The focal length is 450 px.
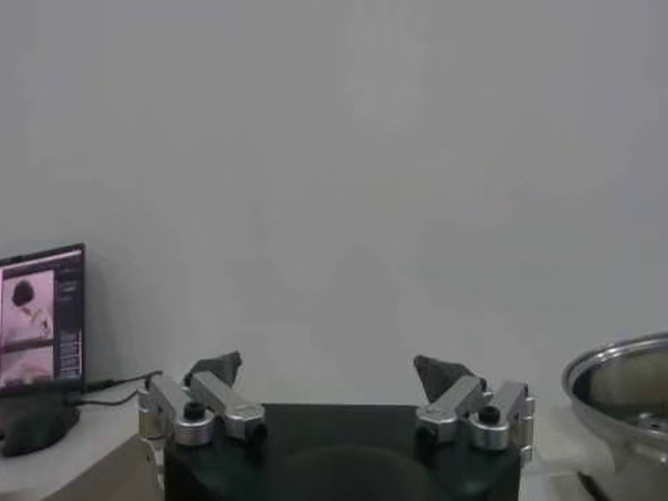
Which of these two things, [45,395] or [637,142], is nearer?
[637,142]

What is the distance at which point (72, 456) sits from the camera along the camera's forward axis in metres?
0.470

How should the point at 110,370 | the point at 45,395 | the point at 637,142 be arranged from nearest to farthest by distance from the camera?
the point at 637,142
the point at 45,395
the point at 110,370

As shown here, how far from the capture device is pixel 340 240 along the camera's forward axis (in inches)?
27.42

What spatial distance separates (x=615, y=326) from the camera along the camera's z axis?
61.5 cm

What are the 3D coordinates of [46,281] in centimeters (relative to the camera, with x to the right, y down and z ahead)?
(-51.8, 5.5, 77.8)

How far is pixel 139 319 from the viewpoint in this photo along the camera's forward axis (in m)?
0.780

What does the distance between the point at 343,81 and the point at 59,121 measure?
0.542 meters

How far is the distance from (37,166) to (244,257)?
1.508ft

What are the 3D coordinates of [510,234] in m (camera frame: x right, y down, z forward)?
(0.248, -0.022, 0.641)

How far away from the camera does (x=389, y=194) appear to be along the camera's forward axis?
0.678m

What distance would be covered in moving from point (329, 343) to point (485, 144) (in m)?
0.373

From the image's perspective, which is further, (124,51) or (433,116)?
(124,51)

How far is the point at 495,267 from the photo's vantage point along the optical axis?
647 millimetres

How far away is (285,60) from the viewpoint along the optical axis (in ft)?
2.330

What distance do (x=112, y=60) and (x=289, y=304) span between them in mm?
540

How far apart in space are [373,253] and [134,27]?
1.897 feet

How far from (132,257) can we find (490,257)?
598 millimetres

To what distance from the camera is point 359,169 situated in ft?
2.254

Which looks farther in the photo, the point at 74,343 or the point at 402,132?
the point at 74,343

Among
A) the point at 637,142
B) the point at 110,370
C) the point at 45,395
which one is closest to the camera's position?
the point at 637,142

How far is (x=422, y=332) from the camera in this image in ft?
2.199

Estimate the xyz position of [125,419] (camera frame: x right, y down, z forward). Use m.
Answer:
(-0.273, 0.222, 0.570)
